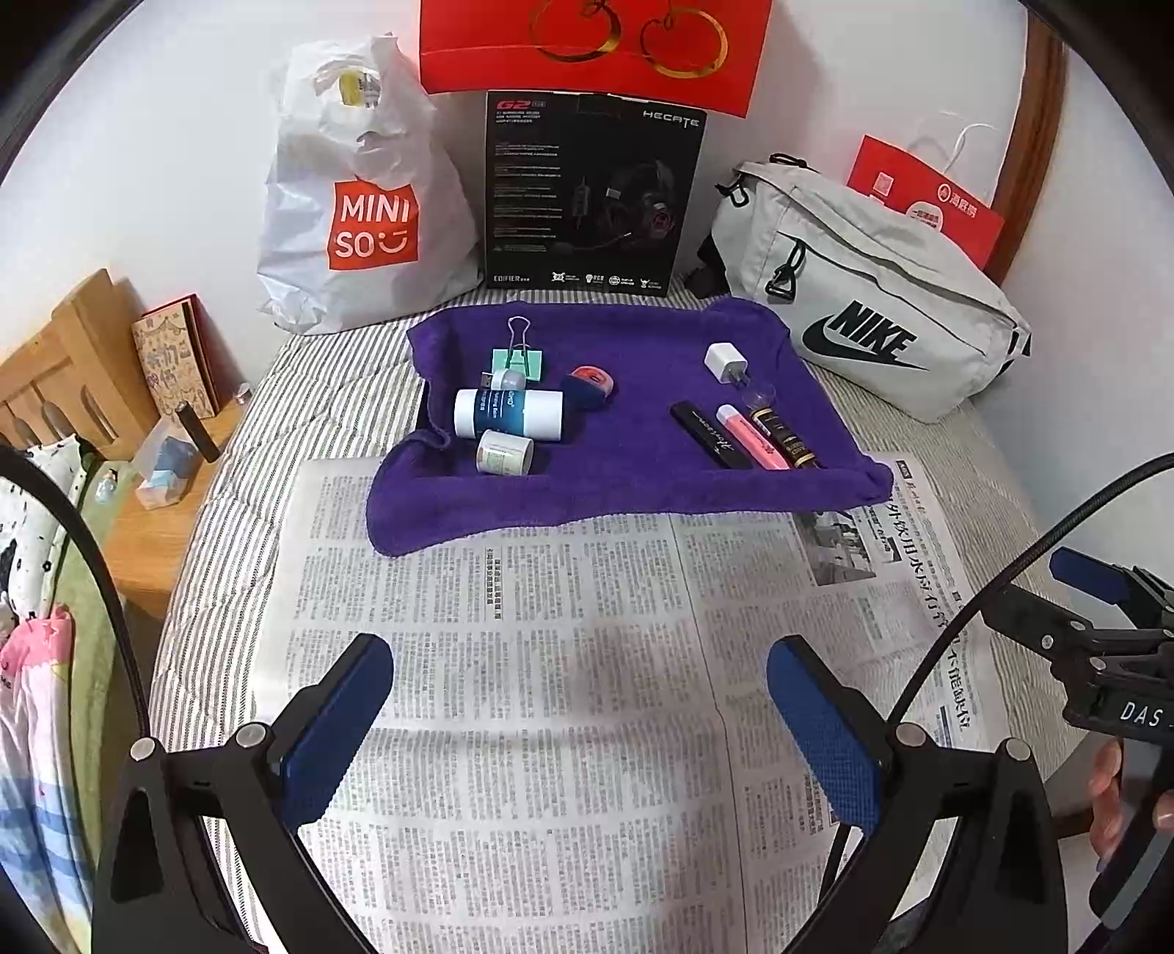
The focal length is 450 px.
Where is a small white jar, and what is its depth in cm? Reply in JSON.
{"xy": [502, 451], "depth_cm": 28.6}
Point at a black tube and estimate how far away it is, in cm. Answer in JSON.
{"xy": [709, 434], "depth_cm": 33.1}
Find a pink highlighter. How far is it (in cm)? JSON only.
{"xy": [750, 434], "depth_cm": 33.5}
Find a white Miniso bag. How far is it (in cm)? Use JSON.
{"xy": [351, 212], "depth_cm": 29.4}
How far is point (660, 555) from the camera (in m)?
0.29
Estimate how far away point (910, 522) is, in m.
0.32
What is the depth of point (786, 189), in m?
0.32
